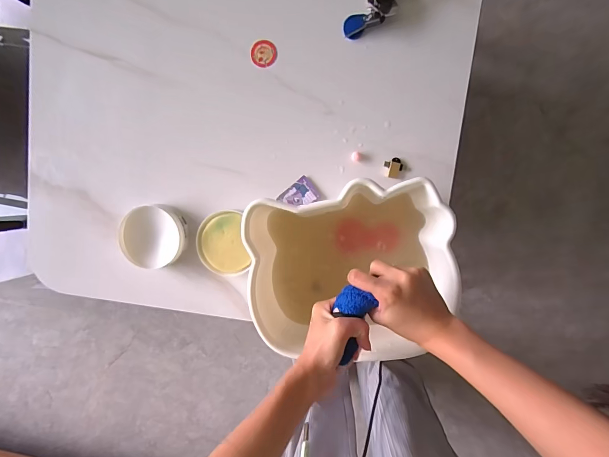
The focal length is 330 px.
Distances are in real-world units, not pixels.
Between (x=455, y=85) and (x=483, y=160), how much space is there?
0.474 m

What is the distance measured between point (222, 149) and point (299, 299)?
0.275m

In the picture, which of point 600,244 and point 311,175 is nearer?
point 311,175

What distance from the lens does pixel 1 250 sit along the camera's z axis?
2065 millimetres

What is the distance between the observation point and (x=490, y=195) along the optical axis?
0.881 metres

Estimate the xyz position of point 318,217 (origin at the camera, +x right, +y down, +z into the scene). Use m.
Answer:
(0.021, -0.017, 0.481)

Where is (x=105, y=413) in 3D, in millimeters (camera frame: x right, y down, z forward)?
(-661, 615, 1084)

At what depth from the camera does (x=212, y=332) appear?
1002mm

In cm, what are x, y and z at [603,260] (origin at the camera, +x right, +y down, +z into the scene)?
(80.9, 8.6, 88.3)

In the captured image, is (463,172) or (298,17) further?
(463,172)

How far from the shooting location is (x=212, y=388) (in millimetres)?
1025

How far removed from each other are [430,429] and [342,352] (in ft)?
1.073

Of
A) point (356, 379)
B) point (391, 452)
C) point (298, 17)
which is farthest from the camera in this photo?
point (356, 379)

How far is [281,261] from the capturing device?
497mm

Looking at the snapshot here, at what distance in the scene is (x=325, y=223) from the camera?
482 mm

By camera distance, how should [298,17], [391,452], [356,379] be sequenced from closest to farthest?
[391,452] → [298,17] → [356,379]

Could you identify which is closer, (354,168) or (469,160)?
(354,168)

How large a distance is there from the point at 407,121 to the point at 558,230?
2.236ft

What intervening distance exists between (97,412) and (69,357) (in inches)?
8.05

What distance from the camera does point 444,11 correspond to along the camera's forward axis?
1.540ft

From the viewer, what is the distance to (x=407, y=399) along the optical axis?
1.852 ft

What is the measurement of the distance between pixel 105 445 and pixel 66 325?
425mm

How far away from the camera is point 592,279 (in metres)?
0.890
